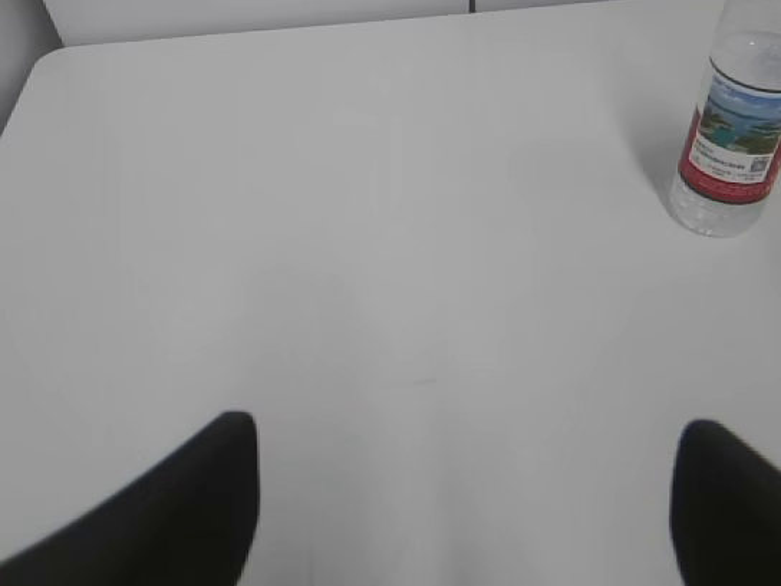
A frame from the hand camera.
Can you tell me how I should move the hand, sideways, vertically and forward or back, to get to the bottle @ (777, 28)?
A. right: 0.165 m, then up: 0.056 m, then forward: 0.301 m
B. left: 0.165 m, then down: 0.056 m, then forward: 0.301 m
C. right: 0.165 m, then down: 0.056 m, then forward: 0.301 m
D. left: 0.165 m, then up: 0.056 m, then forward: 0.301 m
A
